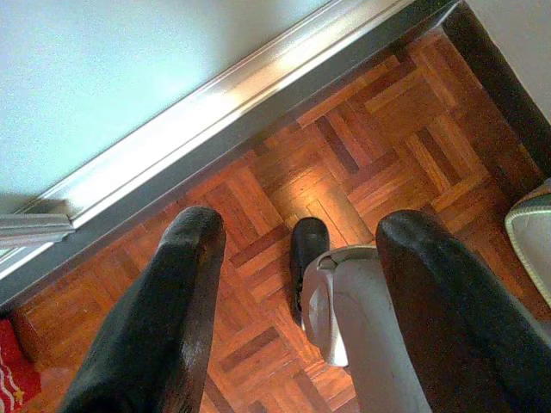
Give me the range from the camera to the spot at pixel (201, 38). Answer in inches. Number only. 15.5
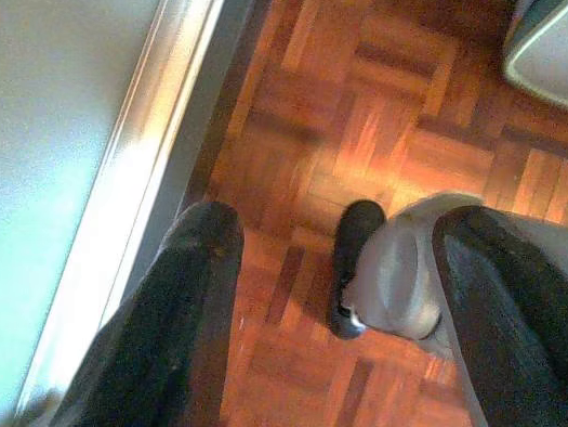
Give me the range from the camera to the spot at pixel (462, 80). Answer in inches. Number only. 24.9
